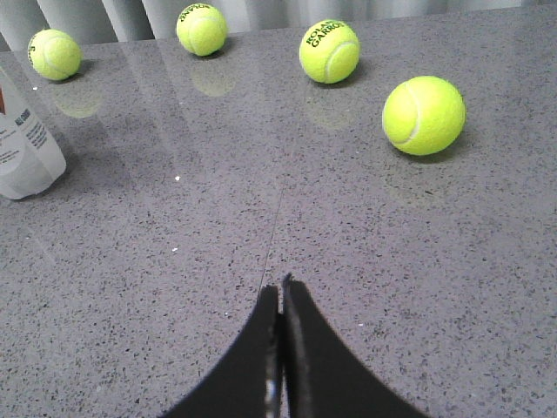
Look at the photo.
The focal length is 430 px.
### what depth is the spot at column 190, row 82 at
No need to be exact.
Depth: 560 millimeters.

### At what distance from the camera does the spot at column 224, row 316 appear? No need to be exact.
Its depth is about 299 millimeters.

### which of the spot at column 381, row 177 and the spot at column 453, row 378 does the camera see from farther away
the spot at column 381, row 177

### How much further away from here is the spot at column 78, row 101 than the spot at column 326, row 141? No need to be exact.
The spot at column 78, row 101 sits 145 millimeters further back.

